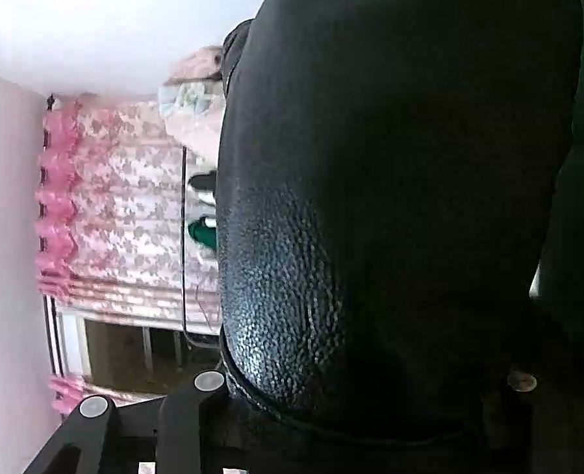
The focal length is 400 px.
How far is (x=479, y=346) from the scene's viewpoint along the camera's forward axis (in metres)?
0.069

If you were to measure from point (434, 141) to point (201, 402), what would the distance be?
73 millimetres

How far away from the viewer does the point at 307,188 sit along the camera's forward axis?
0.070m

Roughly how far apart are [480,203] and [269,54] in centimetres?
4.9

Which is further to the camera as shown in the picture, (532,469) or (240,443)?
(240,443)

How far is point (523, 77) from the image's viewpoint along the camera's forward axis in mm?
61

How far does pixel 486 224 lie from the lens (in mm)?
66

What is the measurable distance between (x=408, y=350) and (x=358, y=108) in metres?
0.044

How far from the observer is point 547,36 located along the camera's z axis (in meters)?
0.058

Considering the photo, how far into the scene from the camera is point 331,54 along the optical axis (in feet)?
0.220

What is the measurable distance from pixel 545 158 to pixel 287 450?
7.6 centimetres

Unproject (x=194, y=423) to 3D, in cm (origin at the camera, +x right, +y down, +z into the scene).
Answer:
(-2.2, 3.9, 7.6)

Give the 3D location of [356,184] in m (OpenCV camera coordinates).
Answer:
(0.011, -0.009, 0.068)

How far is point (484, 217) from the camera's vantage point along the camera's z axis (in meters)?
0.065

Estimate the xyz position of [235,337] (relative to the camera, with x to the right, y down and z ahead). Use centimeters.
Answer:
(-1.2, 2.1, 8.1)

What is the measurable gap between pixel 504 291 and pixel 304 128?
0.049 metres

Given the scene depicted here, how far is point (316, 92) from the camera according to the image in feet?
0.226

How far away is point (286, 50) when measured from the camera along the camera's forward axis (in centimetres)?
7.1
